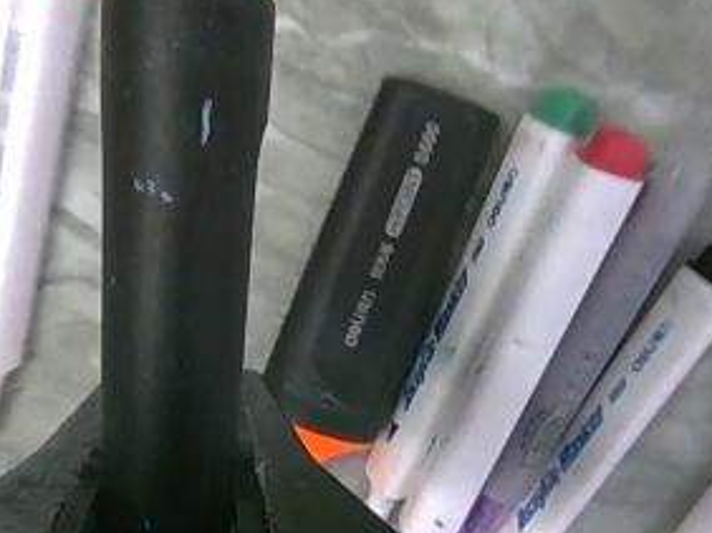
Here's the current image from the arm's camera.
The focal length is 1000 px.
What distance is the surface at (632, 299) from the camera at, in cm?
20.3 cm.

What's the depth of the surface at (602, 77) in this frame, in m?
0.200 m.

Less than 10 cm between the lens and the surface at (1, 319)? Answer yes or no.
No.

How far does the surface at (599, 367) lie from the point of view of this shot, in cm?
20.9 cm.

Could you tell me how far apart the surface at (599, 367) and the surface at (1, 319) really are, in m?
0.127 m.

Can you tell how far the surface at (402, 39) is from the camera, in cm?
19.8 cm.

